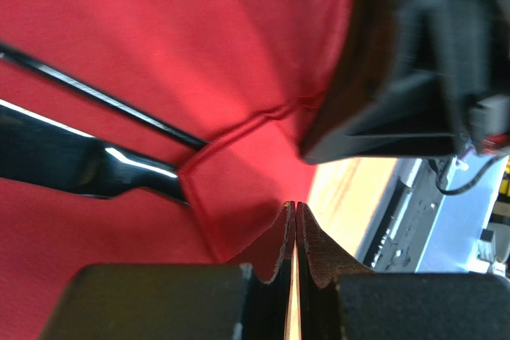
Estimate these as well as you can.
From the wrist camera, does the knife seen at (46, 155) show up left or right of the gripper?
Left.
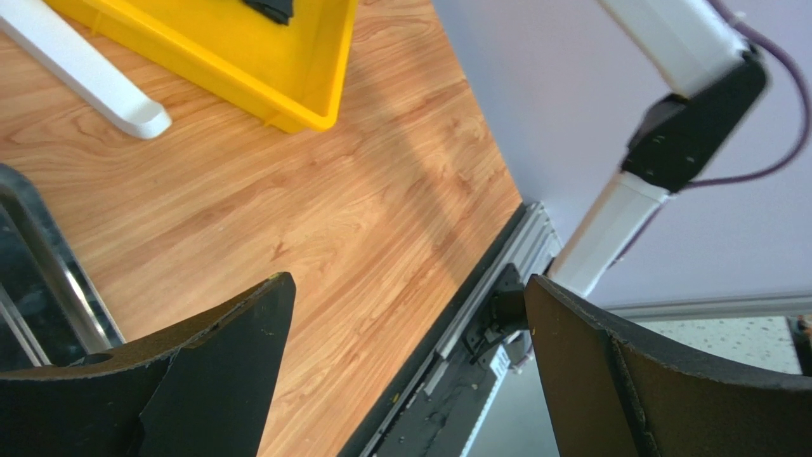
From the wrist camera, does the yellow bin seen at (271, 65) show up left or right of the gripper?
Left.
